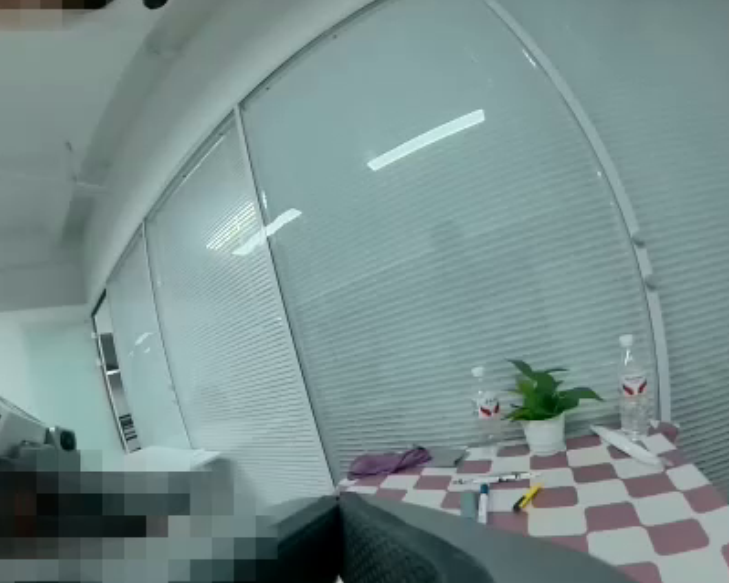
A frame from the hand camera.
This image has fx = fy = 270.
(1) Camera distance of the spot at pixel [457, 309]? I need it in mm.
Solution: 776 mm
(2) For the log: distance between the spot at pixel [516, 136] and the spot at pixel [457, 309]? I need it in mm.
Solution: 527 mm
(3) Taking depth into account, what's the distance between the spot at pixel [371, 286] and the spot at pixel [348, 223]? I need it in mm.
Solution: 231 mm
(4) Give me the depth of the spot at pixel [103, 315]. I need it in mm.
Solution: 2441 mm
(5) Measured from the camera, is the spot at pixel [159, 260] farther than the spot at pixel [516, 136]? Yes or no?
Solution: yes
